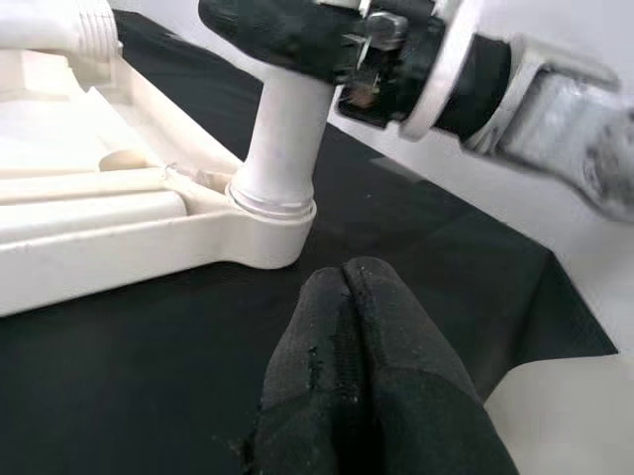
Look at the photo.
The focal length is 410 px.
Q: From the camera's viewpoint, is point 514,269 closer in than point 381,278? Reply YES or NO.
A: NO
Q: Depth to point 62,408, please. Answer in a sentence.
A: The depth is 5.9 in.
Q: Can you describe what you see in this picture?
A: A white plastic tray with an upright white tube at its corner sits on a black surface, with a black and white mechanical arm at the top of the tube and your dark gripper fingers in the foreground.
Q: Point 459,47 is how far from the camera? Tell me briefly.
A: Roughly 6.6 in.
Q: Need the farther of point 538,260 and the point at pixel 272,223 from the camera. Answer in a sentence.
A: It would be point 538,260.
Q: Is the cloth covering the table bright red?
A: No, the cloth covering the table is black.
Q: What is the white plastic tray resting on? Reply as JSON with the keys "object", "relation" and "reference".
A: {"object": "white plastic tray", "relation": "on", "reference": "black cloth"}
